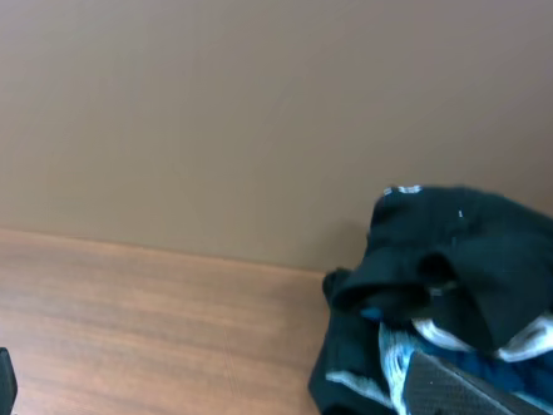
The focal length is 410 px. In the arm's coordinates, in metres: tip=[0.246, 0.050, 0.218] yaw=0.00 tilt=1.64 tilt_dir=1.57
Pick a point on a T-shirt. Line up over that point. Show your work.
T-shirt: pixel (473, 266)
Going straight down, the gripper lands: below the picture
Error right in the picture ≈ 0.186 m
Error up in the picture ≈ 0.191 m
Picture right, in the arm's axes = (cos(yaw), sin(yaw)) = (cos(0.00), sin(0.00)) = (1.000, 0.000)
Picture up, in the arm's axes = (-sin(yaw), cos(yaw)) = (0.000, 1.000)
Move = error right × picture right + error up × picture up = 0.186 × (1.000, 0.000) + 0.191 × (0.000, 1.000) = (0.186, 0.191) m
Target = tip + move = (0.246, 0.050) + (0.186, 0.191) = (0.432, 0.241) m
Length of the move = √(0.186² + 0.191²) = 0.267 m
Lined up before the move (within 0.02 m)? 0.267 ≥ 0.02, so no
